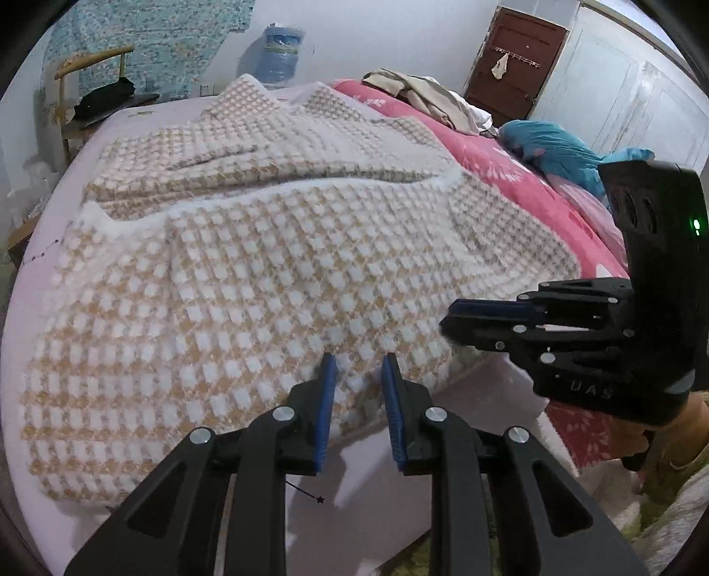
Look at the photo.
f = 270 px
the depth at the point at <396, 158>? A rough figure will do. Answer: approx. 25 centimetres
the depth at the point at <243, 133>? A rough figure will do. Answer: approx. 21 centimetres
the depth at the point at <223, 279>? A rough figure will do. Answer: approx. 13 centimetres
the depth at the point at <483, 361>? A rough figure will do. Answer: approx. 17 centimetres
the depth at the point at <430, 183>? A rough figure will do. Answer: approx. 24 centimetres
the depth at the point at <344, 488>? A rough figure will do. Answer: approx. 11 centimetres
